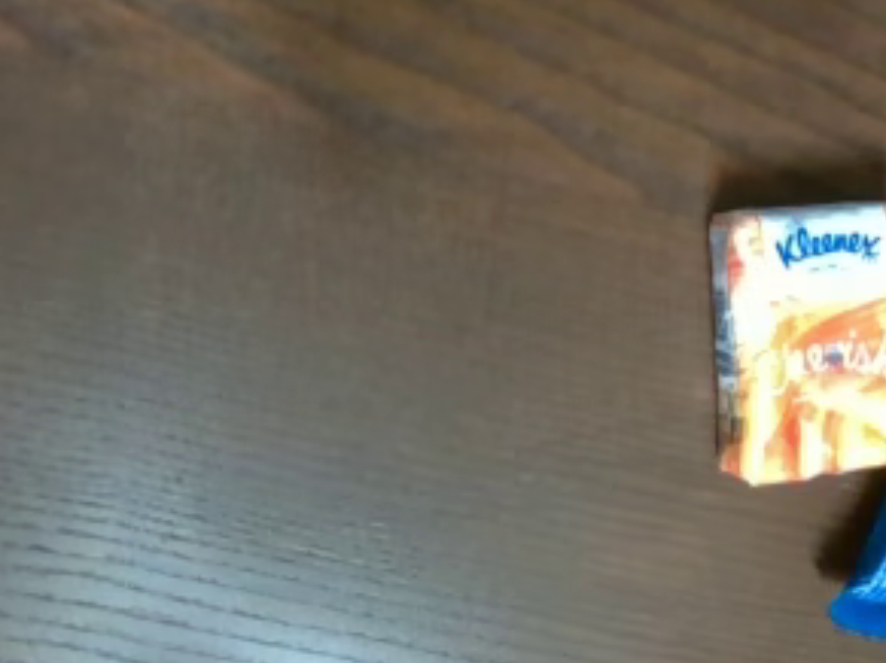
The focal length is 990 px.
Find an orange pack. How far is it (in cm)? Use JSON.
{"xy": [814, 266], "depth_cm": 25.9}
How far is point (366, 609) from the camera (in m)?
0.290
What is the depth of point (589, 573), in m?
0.300
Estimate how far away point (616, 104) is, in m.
0.271
